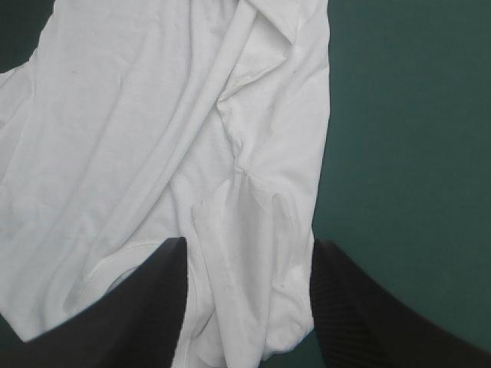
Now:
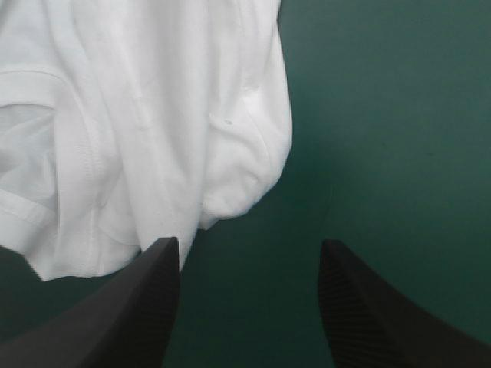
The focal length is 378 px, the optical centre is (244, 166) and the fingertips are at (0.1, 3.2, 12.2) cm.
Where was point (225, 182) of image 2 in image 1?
[280, 326]
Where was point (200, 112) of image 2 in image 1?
[267, 279]
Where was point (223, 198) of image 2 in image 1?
[278, 338]
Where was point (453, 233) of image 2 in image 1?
out of view
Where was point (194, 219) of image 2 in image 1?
[260, 351]
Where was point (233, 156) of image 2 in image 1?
[285, 308]
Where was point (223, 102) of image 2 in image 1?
[279, 272]
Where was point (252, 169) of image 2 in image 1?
[297, 319]
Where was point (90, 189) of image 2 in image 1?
[190, 326]
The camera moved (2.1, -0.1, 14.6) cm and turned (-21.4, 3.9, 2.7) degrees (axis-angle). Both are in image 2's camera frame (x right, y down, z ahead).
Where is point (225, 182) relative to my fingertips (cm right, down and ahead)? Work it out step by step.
In image 1: (280, 326)
Lens distortion: small
With the camera's turn undone = (280, 326) rotated by (21.4, -3.9, -2.7) degrees = (256, 175)
Shift in x = 256 − 225 = 31 px
Pixels from centre = 256 − 244 = 12 px
Depth = (focal length × move right − pixels from centre × move ahead) ÷ shift = (378 × 2.1 − 12 × 14.6) ÷ 31 = (793.8 − 175.2) ÷ 31 = 618.6 ÷ 31 = 20.0 cm
Right of the camera = (x − centre x) × depth ÷ focal length = (225 − 244) × 20.0 ÷ 378 = -1.0 cm
Down from the camera = (y − centre y) × depth ÷ focal length = (182 − 166) × 20.0 ÷ 378 = 0.8 cm
From the fingertips = (right, down, depth) − fingertips = (-1.0, 0.8, 20.0) − (0.1, 3.2, 12.2) = (-1.1, -2.4, 7.8) cm
Between the fingers? no
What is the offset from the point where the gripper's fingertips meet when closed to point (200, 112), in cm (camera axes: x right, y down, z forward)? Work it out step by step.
In image 1: (267, 279)
Lens distortion: small
With the camera's turn undone = (267, 279) rotated by (21.4, -3.9, -2.7) degrees = (242, 134)
Shift in x = 242 − 200 = 42 px
Pixels from centre = 242 − 244 = -2 px
Depth = (focal length × move right − pixels from centre × move ahead) ÷ shift = (378 × 2.1 − (-2) × 14.6) ÷ 42 = (793.8 − (-29.2)) ÷ 42 = 823 ÷ 42 = 19.6 cm
Right of the camera = (x − centre x) × depth ÷ focal length = (200 − 244) × 19.6 ÷ 378 = -2.3 cm
Down from the camera = (y − centre y) × depth ÷ focal length = (112 − 166) × 19.6 ÷ 378 = -2.8 cm
From the fingertips = (right, down, depth) − fingertips = (-2.3, -2.8, 19.6) − (0.1, 3.2, 12.2) = (-2.4, -6.0, 7.4) cm
Between the fingers? no
